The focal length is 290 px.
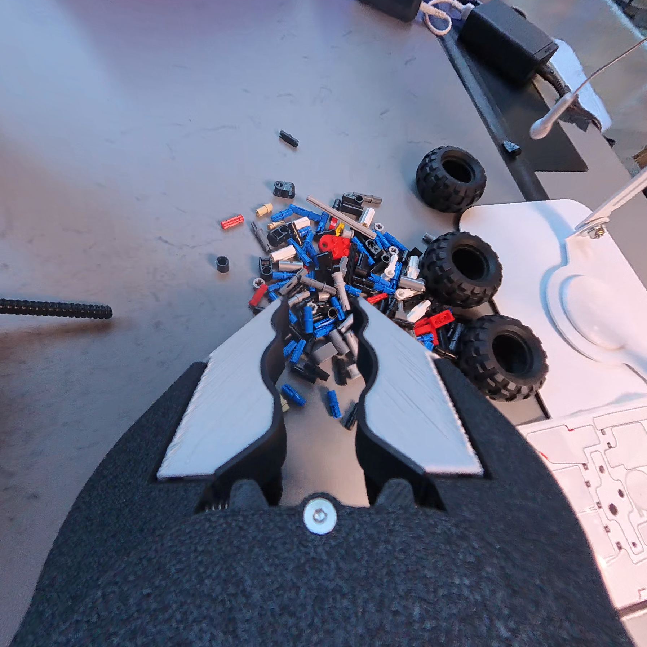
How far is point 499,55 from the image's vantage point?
349 millimetres

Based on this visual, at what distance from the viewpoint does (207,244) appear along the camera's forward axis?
187 mm

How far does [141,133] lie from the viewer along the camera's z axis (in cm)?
20.7

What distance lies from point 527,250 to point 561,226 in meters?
0.058

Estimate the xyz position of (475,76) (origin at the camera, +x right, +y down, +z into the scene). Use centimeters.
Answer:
(17.4, -28.3, 34.1)

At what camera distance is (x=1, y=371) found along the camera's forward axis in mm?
138

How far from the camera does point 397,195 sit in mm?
243

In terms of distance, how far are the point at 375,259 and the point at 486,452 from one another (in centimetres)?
16.1

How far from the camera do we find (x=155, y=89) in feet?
0.736

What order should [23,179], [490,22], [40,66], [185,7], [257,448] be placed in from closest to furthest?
[257,448] < [23,179] < [40,66] < [185,7] < [490,22]

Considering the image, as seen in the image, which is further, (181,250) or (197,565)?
(181,250)

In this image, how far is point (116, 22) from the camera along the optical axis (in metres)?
0.241

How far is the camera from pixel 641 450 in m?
0.195

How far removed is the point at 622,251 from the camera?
0.925ft

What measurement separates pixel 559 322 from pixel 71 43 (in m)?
0.422

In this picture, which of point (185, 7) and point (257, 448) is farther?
point (185, 7)

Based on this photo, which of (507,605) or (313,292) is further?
(313,292)

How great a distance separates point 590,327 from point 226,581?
11.15 inches

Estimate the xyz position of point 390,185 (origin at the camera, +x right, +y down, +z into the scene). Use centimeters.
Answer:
(5.6, -11.5, 24.5)

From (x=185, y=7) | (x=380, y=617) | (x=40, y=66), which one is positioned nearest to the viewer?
(x=380, y=617)

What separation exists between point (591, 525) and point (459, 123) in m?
0.349

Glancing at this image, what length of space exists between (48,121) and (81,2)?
135mm

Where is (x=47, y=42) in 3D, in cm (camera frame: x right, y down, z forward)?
(-20.3, -20.6, 21.7)
